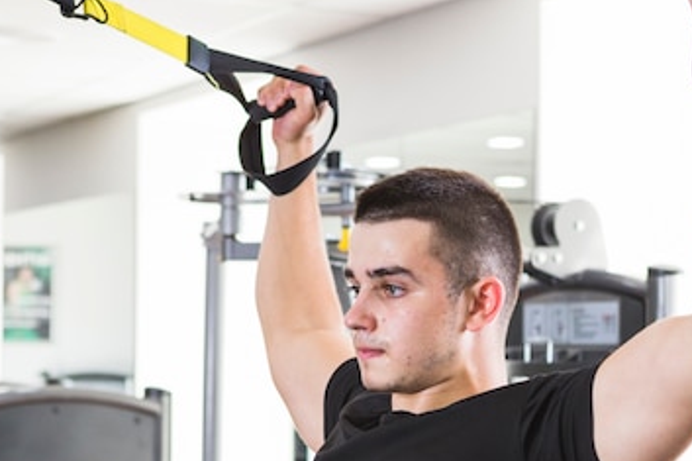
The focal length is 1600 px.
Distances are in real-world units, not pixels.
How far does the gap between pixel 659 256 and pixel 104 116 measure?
3.74 metres

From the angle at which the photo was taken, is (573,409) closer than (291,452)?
Yes

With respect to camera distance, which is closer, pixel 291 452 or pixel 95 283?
pixel 291 452

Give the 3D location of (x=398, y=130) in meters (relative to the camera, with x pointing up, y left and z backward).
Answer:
(0.33, -0.18, -5.29)

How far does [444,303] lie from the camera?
1496 millimetres

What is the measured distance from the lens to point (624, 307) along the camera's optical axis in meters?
3.67

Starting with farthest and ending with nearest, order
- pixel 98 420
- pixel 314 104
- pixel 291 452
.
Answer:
1. pixel 291 452
2. pixel 98 420
3. pixel 314 104

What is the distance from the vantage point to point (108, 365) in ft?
23.9

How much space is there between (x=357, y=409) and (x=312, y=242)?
0.37 m

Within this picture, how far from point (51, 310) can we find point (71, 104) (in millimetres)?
1108

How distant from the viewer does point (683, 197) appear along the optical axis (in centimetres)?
447

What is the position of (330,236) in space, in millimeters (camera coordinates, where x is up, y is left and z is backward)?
(-20, 54, -5496)

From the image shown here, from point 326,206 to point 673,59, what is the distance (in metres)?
1.14

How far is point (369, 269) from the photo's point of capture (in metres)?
1.51

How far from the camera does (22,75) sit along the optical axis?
21.8 ft

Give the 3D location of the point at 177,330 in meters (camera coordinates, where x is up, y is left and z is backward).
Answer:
(-0.44, 0.75, -7.10)

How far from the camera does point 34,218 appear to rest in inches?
319

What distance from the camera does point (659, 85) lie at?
4581 millimetres

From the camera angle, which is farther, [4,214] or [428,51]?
[4,214]

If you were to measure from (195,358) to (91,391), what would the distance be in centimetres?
303

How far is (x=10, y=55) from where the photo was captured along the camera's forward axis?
244 inches

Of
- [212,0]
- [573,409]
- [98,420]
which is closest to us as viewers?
[573,409]

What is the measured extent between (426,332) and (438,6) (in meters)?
3.73
